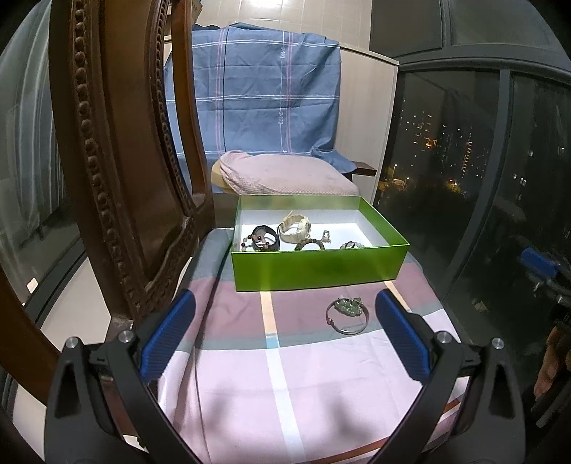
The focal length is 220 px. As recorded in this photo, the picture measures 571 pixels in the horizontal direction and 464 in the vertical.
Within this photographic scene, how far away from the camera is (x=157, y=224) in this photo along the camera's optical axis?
0.208 m

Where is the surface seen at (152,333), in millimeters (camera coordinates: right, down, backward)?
(-52, 40, -69)

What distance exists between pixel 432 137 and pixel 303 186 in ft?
2.680

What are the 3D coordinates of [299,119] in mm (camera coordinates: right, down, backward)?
(73, -562, -1007)

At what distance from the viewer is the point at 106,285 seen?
0.426ft

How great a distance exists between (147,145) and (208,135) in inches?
33.12

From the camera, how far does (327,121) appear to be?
3.345ft

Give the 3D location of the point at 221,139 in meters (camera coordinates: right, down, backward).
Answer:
(-0.300, -0.429, -0.942)

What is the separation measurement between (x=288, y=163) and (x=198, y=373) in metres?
0.617

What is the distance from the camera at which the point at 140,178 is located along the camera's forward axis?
17.7 centimetres

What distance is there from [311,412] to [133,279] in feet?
0.686

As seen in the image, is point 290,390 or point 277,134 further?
point 277,134

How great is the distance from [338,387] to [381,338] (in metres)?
0.093

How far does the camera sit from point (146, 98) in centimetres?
17.4

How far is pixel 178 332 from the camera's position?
0.281 feet

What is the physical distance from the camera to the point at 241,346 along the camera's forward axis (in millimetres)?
234

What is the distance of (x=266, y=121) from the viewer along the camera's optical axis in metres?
0.989

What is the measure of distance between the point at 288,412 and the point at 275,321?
4.91 inches

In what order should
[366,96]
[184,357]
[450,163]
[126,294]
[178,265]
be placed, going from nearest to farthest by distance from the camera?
[126,294]
[184,357]
[178,265]
[450,163]
[366,96]

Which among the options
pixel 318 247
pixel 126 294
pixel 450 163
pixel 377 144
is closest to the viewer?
pixel 126 294

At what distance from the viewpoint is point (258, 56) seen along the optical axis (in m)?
0.821

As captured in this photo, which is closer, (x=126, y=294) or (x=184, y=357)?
(x=126, y=294)

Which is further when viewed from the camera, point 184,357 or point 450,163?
point 450,163
